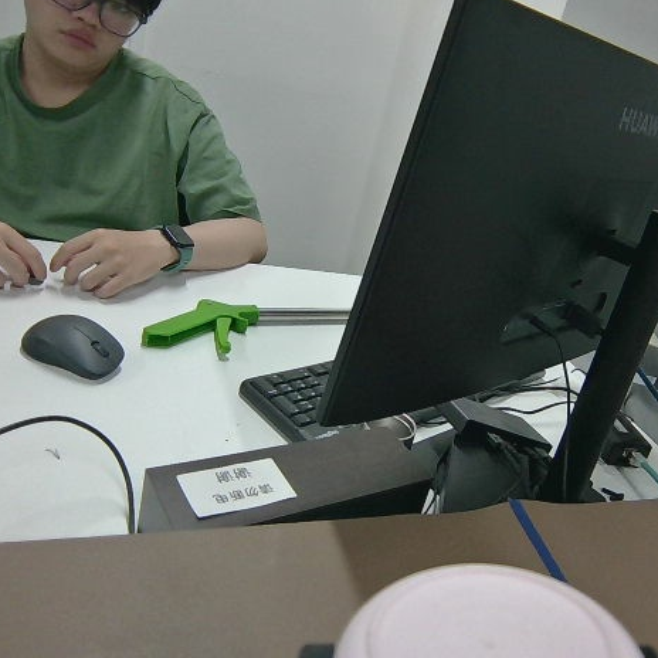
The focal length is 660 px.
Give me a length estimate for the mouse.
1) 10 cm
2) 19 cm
1) 10 cm
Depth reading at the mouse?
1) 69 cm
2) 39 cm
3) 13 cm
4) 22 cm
1) 69 cm
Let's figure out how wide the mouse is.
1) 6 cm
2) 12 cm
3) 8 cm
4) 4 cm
1) 6 cm
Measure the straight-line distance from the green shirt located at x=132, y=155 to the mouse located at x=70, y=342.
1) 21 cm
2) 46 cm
2) 46 cm
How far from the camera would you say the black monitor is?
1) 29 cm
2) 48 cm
2) 48 cm
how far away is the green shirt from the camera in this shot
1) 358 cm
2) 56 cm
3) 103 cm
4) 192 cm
3) 103 cm
